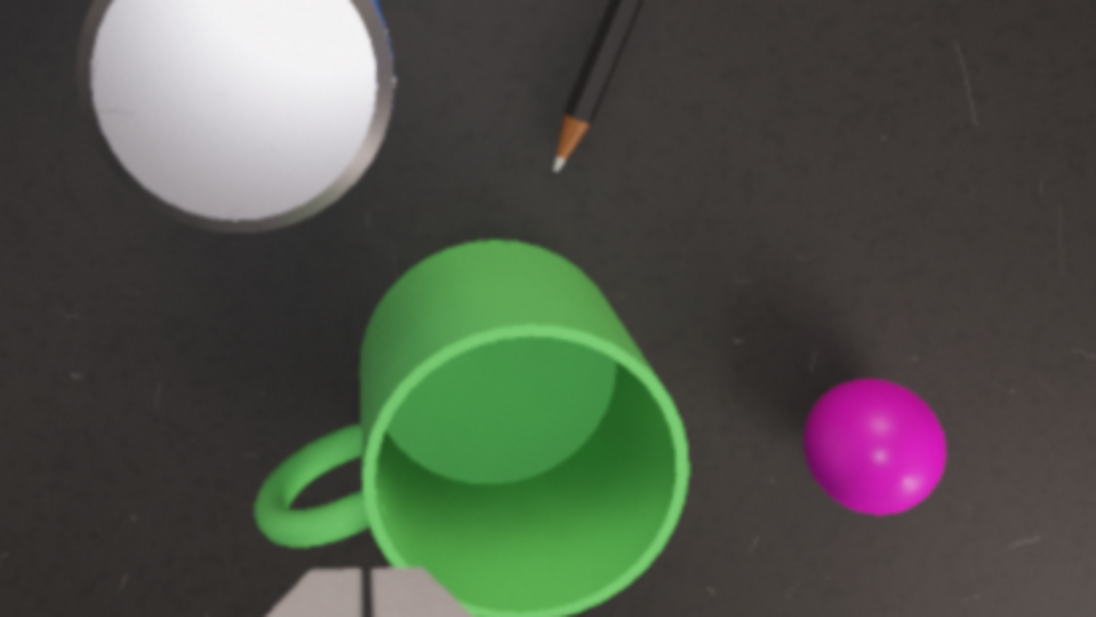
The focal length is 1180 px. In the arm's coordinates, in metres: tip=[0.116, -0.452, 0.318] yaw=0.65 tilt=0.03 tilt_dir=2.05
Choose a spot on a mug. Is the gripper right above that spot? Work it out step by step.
Mug: at (501, 439)
Spot straight below the gripper: (354, 131)
Gap right in the image ≈ 0.047 m
Gap up in the image ≈ -0.105 m
Image right, in the arm's axes = (cos(yaw), sin(yaw)) = (cos(0.65), sin(0.65)) = (0.796, 0.605)
Image up, in the arm's axes = (-sin(yaw), cos(yaw)) = (-0.605, 0.796)
Move = gap right × image right + gap up × image up = 0.047 × (0.796, 0.605) + (-0.105) × (-0.605, 0.796) = (0.101, -0.055) m
Target = tip + move = (0.116, -0.452) + (0.101, -0.055) = (0.217, -0.507) m
Length of the move = √(0.101² + (-0.055)²) = 0.115 m
Lined up (within 0.02 m)? 0.115 ≥ 0.02, so no
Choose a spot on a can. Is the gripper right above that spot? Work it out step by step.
Can: at (236, 73)
Spot straight below the gripper: (354, 131)
Gap right in the image ≈ -0.023 m
Gap up in the image ≈ 0.035 m
Image right, in the arm's axes = (cos(yaw), sin(yaw)) = (cos(0.65), sin(0.65)) = (0.796, 0.605)
Image up, in the arm's axes = (-sin(yaw), cos(yaw)) = (-0.605, 0.796)
Move = gap right × image right + gap up × image up = -0.023 × (0.796, 0.605) + 0.035 × (-0.605, 0.796) = (-0.039, 0.014) m
Target = tip + move = (0.116, -0.452) + (-0.039, 0.014) = (0.077, -0.438) m
Length of the move = √((-0.039)² + 0.014²) = 0.041 m
Lined up (within 0.02 m)? 0.041 ≥ 0.02, so no
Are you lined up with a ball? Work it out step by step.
Ball: at (872, 447)
Spot straight below the gripper: (354, 131)
Gap right in the image ≈ 0.158 m
Gap up in the image ≈ -0.095 m
Image right, in the arm's axes = (cos(yaw), sin(yaw)) = (cos(0.65), sin(0.65)) = (0.796, 0.605)
Image up, in the arm's axes = (-sin(yaw), cos(yaw)) = (-0.605, 0.796)
Move = gap right × image right + gap up × image up = 0.158 × (0.796, 0.605) + (-0.095) × (-0.605, 0.796) = (0.183, 0.020) m
Target = tip + move = (0.116, -0.452) + (0.183, 0.020) = (0.299, -0.432) m
Length of the move = √(0.183² + 0.020²) = 0.184 m
Lined up (within 0.02 m)? 0.184 ≥ 0.02, so no
